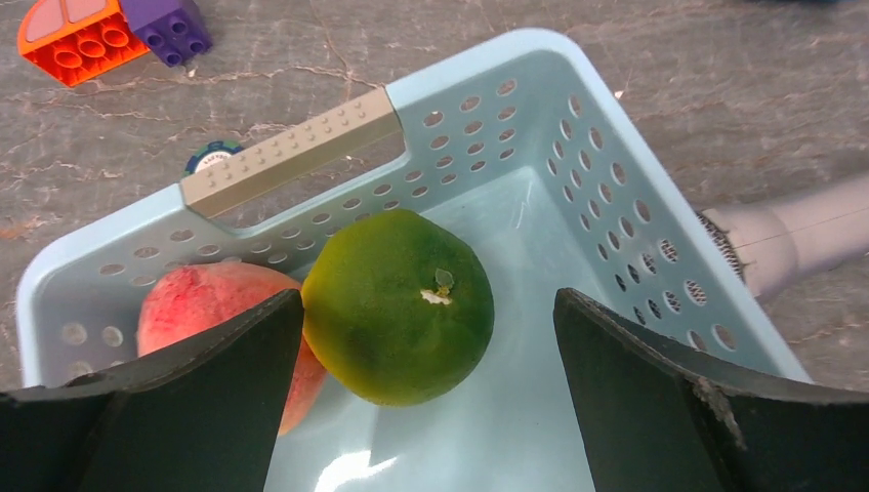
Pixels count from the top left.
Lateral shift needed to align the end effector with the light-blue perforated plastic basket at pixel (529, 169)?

right by 5.0 centimetres

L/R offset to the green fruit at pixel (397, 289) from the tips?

left by 1.0 centimetres

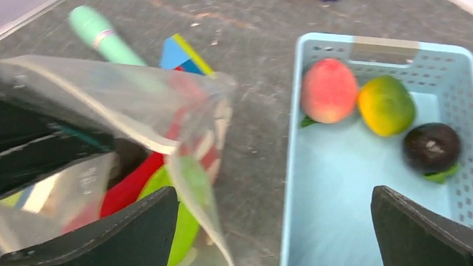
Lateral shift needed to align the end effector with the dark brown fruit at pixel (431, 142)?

right by 17.4 centimetres

